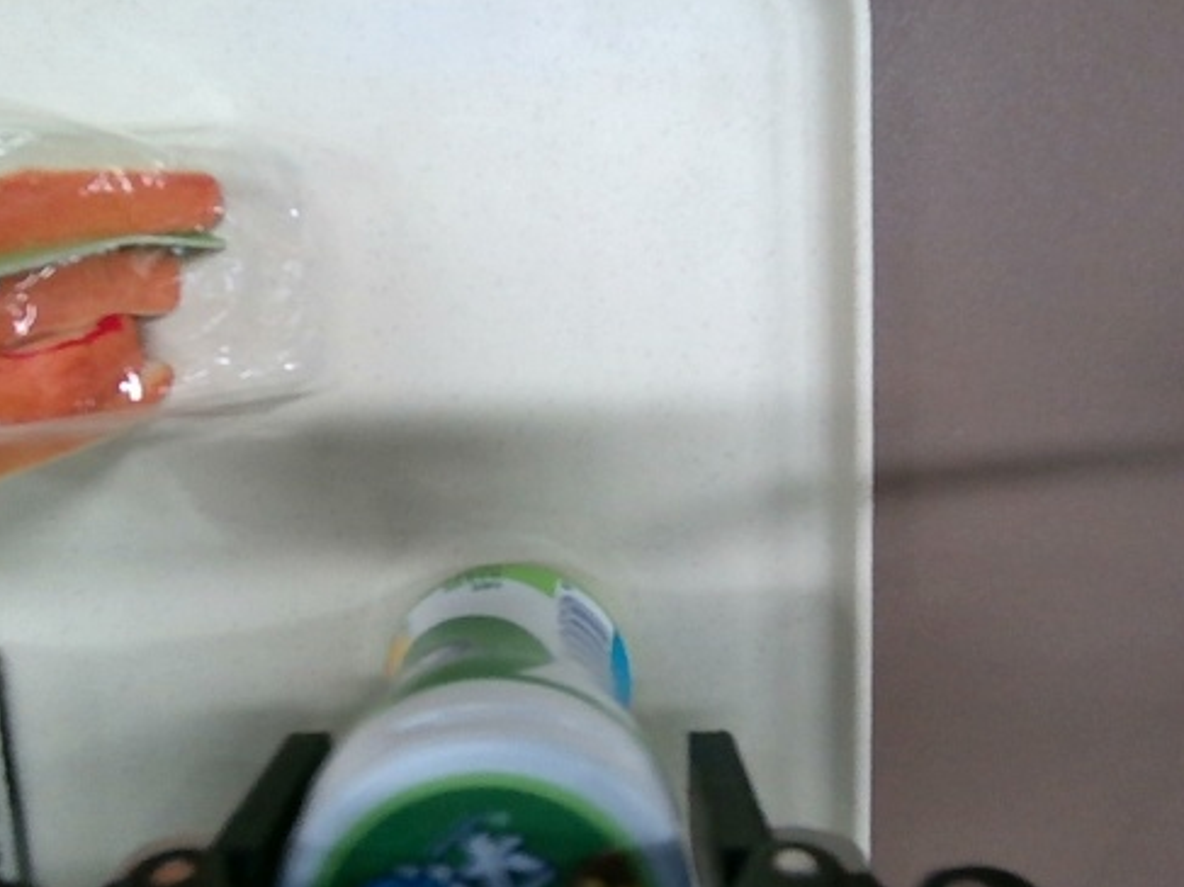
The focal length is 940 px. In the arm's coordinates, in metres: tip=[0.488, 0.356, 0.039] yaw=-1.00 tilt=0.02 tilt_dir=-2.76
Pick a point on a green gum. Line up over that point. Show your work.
Green gum: pixel (492, 832)
Where the gripper would land: (515, 765)
Offset right in the image ≈ 0.000 m
Offset up in the image ≈ 0.011 m (measured in the arm's xy plane; from this camera angle, the point appears below the landing spot)
Image right, in the arm's axes = (cos(yaw), sin(yaw)) = (cos(-1.00), sin(-1.00)) = (0.540, -0.841)
Image up, in the arm's axes = (-sin(yaw), cos(yaw)) = (0.841, 0.540)
Move = offset right · image right + offset up · image up = 0.000 · (0.540, -0.841) + 0.011 · (0.841, 0.540) = (0.009, 0.006) m
New position = tip + move = (0.488, 0.356) + (0.009, 0.006) = (0.497, 0.362) m
Length of the move = √(0.009² + 0.006²) = 0.011 m
Lined up before moving (within 0.02 m)? 0.011 < 0.02, so yes
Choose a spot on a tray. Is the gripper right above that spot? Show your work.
Tray: pixel (589, 176)
Where the gripper would land: (515, 765)
Offset right in the image ≈ 0.014 m
Offset up in the image ≈ 0.101 m
Image right, in the arm's axes = (cos(yaw), sin(yaw)) = (cos(-1.00), sin(-1.00)) = (0.540, -0.841)
Image up, in the arm's axes = (-sin(yaw), cos(yaw)) = (0.841, 0.540)
Move = offset right · image right + offset up · image up = 0.014 · (0.540, -0.841) + 0.101 · (0.841, 0.540) = (0.093, 0.043) m
New position = tip + move = (0.488, 0.356) + (0.093, 0.043) = (0.581, 0.399) m
Length of the move = √(0.093² + 0.043²) = 0.102 m
Lined up (within 0.02 m)? 0.102 ≥ 0.02, so no
